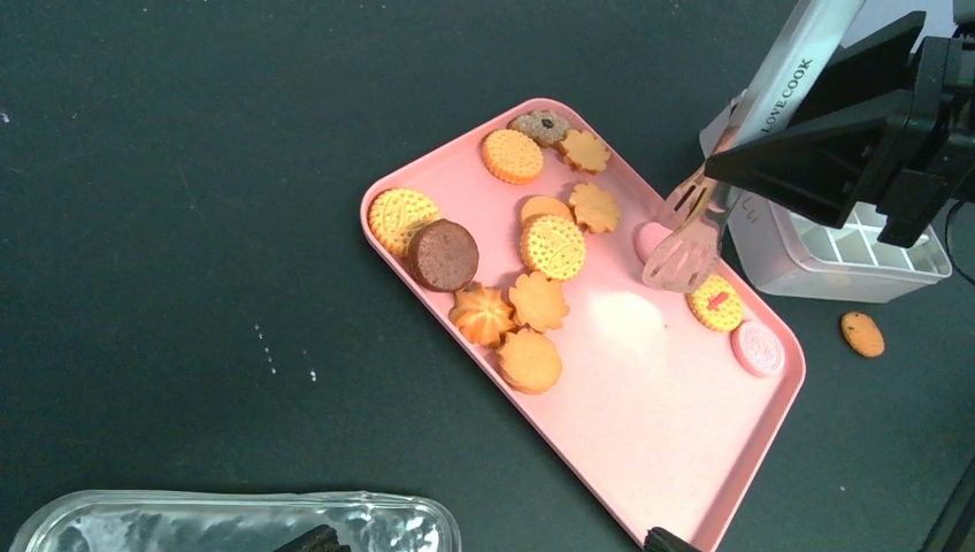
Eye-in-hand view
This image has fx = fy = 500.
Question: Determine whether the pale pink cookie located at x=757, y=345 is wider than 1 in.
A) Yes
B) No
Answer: A)

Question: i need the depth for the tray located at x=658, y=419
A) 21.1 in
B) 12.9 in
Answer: B)

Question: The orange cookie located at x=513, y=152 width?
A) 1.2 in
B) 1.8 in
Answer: B)

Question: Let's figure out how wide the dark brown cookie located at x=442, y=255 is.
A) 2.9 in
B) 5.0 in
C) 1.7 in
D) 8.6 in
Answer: C)

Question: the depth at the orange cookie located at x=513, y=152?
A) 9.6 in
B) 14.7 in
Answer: B)

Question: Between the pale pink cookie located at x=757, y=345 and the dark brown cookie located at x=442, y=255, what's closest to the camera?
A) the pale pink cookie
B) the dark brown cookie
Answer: B)

